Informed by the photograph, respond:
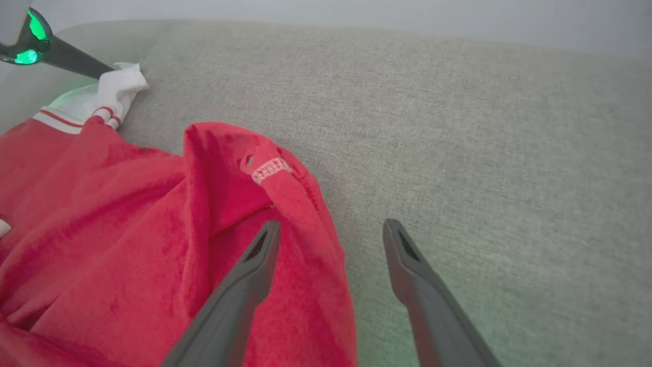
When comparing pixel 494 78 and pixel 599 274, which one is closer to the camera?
pixel 599 274

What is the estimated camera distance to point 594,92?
15.2cm

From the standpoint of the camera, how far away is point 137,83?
233 mm

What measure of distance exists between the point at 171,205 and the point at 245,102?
101 mm

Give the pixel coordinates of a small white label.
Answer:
(270, 171)

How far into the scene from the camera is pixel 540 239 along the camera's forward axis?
124 mm

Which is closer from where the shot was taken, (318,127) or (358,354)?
(358,354)

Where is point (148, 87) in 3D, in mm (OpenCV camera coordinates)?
(-174, -95, 243)

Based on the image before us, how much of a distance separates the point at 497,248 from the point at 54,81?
20.48 inches

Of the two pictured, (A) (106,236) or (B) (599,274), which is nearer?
(B) (599,274)

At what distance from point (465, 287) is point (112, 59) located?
42.6 centimetres

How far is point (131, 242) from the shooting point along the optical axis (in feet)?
0.466

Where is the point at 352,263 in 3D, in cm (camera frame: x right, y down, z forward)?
(1.5, 4.3, 13.6)

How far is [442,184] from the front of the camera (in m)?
0.144

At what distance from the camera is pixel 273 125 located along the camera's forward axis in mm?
186

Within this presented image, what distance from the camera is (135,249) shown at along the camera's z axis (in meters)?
0.141

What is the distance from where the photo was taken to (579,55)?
0.546 feet

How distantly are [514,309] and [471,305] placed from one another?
19 millimetres
